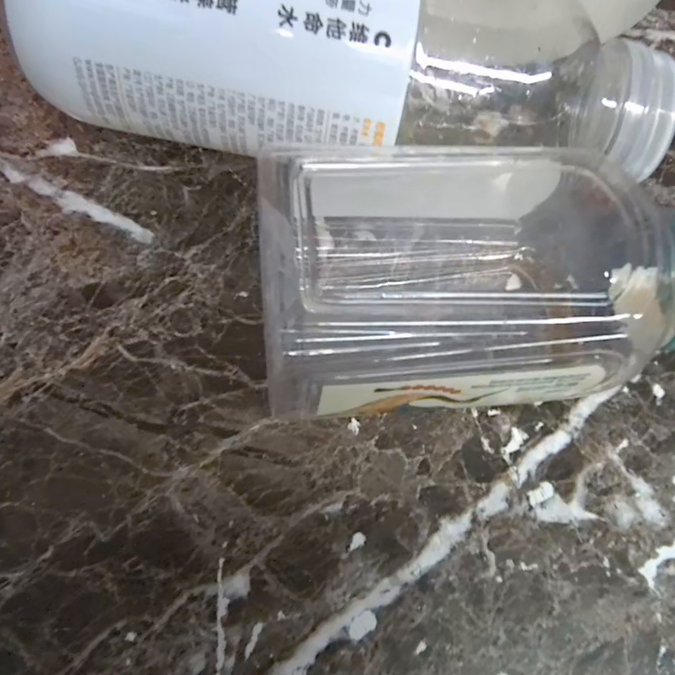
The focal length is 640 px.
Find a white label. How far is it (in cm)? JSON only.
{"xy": [499, 388], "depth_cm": 16.5}
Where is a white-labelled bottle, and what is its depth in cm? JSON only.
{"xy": [222, 15], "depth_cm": 15.5}
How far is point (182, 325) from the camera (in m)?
0.193
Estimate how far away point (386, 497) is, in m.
0.188
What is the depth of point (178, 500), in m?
0.178
